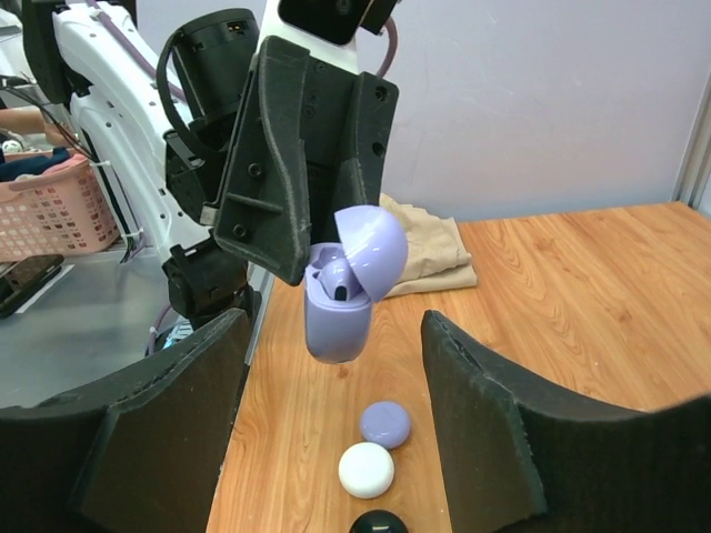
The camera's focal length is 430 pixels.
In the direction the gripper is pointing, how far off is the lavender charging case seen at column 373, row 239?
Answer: about 0.6 cm
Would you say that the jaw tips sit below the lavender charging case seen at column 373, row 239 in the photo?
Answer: yes
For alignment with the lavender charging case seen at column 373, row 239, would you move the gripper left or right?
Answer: right
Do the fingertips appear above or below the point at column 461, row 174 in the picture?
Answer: below
